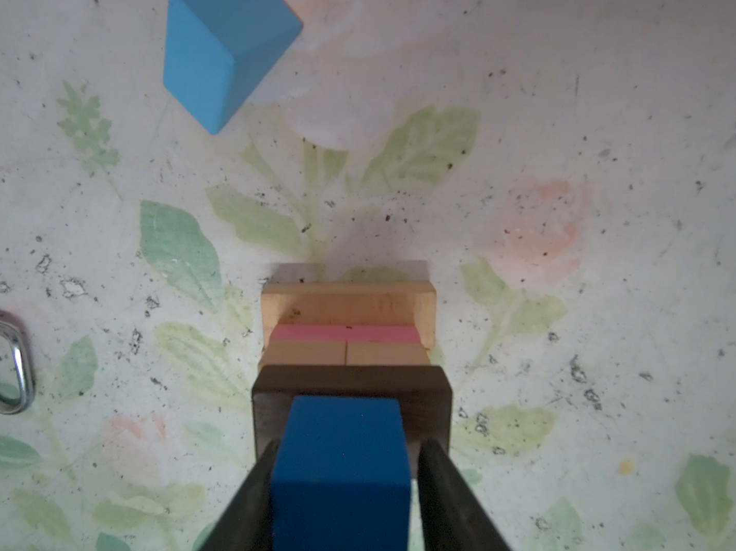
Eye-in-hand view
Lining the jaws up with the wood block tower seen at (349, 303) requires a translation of 0.001 metres right and 0.006 metres up.
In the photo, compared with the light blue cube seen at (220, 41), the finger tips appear lower.
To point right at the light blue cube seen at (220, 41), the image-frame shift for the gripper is up.
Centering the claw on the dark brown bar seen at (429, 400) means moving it 0.024 metres right and 0.008 metres up.
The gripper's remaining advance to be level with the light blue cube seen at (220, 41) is 0.072 metres.
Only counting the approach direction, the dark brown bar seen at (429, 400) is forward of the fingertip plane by 0.012 metres.
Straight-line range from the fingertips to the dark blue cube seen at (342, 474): 0.022 metres.
